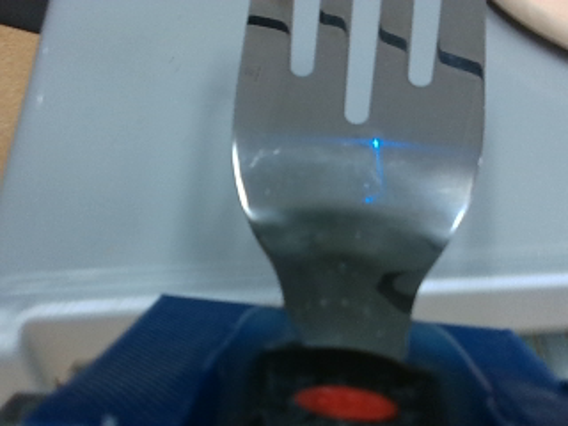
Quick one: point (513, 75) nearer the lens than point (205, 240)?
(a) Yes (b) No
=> (b) No
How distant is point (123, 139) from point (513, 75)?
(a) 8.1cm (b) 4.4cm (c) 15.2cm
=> (c) 15.2cm
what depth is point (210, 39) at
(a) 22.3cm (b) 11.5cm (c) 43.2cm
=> (a) 22.3cm
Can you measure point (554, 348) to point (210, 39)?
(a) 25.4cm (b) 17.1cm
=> (b) 17.1cm
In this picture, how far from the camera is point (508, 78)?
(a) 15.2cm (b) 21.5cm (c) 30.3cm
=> (b) 21.5cm
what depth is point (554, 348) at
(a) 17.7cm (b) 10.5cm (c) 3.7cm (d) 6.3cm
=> (a) 17.7cm
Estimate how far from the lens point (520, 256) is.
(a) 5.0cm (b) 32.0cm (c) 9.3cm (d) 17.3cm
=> (d) 17.3cm
